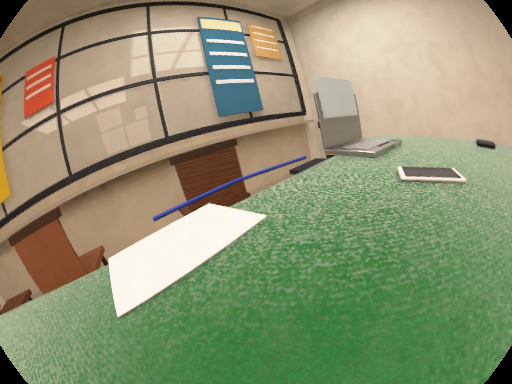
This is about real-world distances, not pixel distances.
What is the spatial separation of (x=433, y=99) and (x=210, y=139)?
10.293 ft

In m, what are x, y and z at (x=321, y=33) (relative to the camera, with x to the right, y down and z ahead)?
(1.165, -2.819, 2.163)

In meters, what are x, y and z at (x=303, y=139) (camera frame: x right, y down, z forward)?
(0.852, -0.942, 3.057)

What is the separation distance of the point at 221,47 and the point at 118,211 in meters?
2.387

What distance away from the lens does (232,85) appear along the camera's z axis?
204.6cm

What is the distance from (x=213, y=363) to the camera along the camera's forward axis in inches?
2.82

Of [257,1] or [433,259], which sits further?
[257,1]

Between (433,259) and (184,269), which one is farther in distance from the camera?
(184,269)

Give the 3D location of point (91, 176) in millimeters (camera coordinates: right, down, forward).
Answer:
(-1672, -158, 1281)

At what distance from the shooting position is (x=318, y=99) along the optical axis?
19.44 inches

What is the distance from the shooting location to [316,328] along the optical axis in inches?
3.32

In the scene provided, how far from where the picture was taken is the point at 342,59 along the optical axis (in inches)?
85.83

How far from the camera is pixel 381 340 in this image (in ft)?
0.194

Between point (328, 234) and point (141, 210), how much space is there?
1994 mm

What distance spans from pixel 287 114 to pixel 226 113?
1.142 metres

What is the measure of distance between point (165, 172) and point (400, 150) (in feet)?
6.509

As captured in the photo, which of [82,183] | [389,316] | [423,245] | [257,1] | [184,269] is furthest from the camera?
[257,1]

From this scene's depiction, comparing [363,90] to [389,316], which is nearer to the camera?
[389,316]

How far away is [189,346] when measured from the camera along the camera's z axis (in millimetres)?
84

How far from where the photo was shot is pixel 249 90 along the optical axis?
2207 millimetres

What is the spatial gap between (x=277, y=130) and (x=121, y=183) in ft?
7.400

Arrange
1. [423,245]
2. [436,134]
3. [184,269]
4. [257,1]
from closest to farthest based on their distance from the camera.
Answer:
[423,245]
[184,269]
[436,134]
[257,1]

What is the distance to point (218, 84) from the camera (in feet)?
6.339
